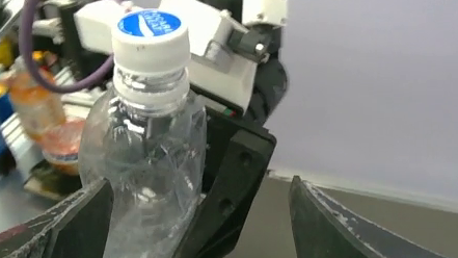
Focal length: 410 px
How far do the fingertips need to slide left or right to match up with the blue label seen at (151,34) (centimeters)?
Answer: Left: 1.8 cm
Can you tell how far the blue label seen at (151,34) is from the camera?
(A) 6.9 cm
(B) 10.3 cm
(C) 15.2 cm
Answer: (C)
